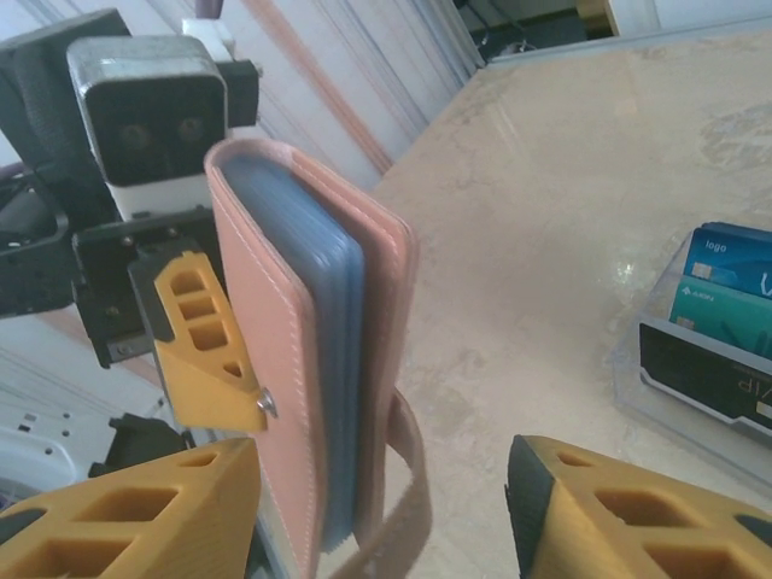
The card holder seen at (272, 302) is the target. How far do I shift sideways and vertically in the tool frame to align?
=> left: 23 mm; up: 27 mm
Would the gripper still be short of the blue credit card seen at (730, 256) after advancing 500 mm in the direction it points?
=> no
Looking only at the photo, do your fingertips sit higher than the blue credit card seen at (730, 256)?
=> no
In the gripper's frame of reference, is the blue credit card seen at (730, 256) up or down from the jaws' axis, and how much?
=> down: 41 mm
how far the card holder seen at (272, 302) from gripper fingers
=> 38 mm
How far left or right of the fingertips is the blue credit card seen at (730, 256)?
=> right: 210 mm
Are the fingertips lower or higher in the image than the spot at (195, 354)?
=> lower
